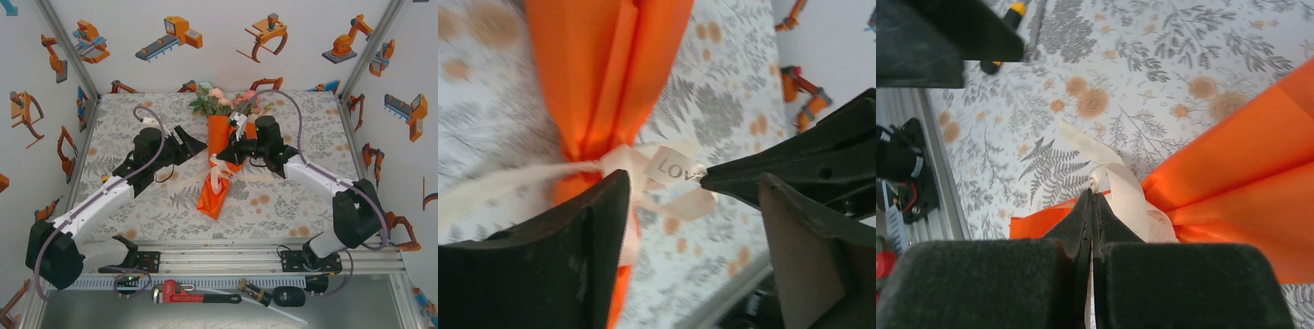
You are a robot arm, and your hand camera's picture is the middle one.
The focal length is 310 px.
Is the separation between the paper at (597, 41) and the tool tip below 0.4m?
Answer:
Yep
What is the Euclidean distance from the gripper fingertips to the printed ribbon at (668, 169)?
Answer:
Roughly 62mm
